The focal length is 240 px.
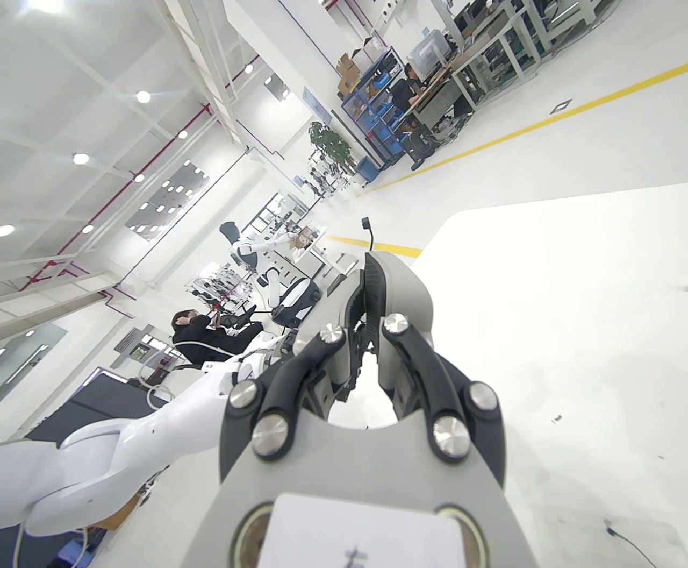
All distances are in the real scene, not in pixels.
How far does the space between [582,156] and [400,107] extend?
10.860 feet

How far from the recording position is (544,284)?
0.395 meters

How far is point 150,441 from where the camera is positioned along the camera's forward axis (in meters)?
0.341

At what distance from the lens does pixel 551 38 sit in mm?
2765

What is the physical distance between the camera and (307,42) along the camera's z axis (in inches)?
156.52

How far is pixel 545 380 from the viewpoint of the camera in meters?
0.310

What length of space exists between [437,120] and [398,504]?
14.379 feet

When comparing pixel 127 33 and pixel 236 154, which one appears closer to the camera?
pixel 127 33

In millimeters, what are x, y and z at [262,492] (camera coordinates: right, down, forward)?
(-22, 48, 51)

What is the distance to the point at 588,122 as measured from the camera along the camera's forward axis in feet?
5.335

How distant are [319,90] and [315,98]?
14.9cm

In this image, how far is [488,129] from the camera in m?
2.704

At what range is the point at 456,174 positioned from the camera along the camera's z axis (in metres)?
2.558

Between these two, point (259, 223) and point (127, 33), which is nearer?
point (127, 33)

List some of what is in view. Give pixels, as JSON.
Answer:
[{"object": "thin black zip tie", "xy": [366, 223]}]

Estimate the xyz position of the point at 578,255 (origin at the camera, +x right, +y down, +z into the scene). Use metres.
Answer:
(0.344, -0.017, 0.385)

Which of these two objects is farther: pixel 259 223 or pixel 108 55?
pixel 259 223

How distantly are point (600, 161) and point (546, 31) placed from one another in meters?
2.678
